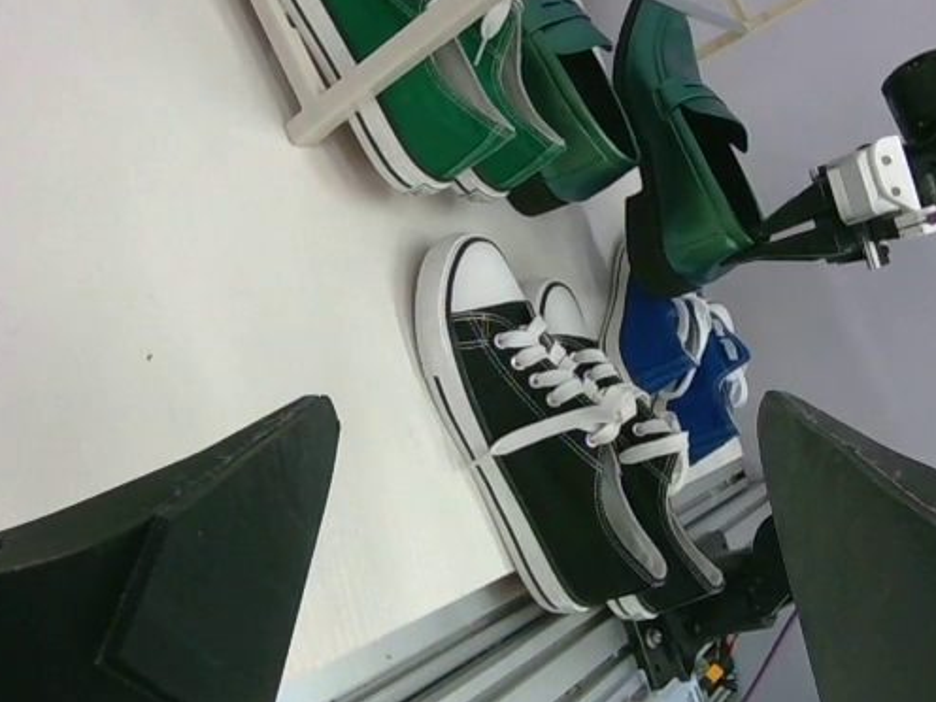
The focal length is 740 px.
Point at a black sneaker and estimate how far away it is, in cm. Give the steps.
Position in the image: (533, 429)
Opposite edges: (448, 241), (621, 598)
Size in pixels = sqrt((621 - 448)**2 + (598 - 241)**2) = 397 px
Real size ~ 24.7 cm
Distance from the camera = focal length * real size / size in pixels = 740 * 24.7 / 397 = 46.0 cm
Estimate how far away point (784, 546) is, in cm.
13.4
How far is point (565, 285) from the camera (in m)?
0.58
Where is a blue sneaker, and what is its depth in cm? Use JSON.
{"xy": [650, 334], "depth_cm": 62.9}
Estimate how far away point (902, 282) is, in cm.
80.6
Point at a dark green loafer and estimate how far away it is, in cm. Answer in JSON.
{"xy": [691, 217], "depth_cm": 58.8}
